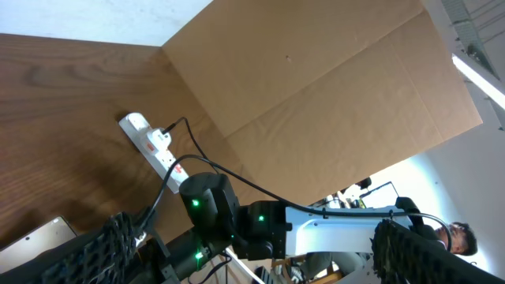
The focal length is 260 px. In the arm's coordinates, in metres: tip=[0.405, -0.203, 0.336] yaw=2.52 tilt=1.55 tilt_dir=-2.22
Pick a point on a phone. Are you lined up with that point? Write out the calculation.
Phone: pixel (55, 233)
Spot straight below the gripper: below the picture
Offset right in the picture ≈ -0.010 m
Offset up in the picture ≈ 0.154 m
Picture right, in the arm's axes = (cos(yaw), sin(yaw)) = (cos(2.52), sin(2.52)) = (-0.813, 0.582)
Picture up, in the arm's axes = (-sin(yaw), cos(yaw)) = (-0.582, -0.813)
Move = offset right × picture right + offset up × picture up = -0.010 × (-0.813, 0.582) + 0.154 × (-0.582, -0.813) = (-0.081, -0.131) m
New position = tip + move = (0.405, -0.203) + (-0.081, -0.131) = (0.324, -0.334) m
Length of the move = √((-0.081)² + (-0.131)²) = 0.154 m
Lined up (within 0.02 m)? 0.154 ≥ 0.02, so no
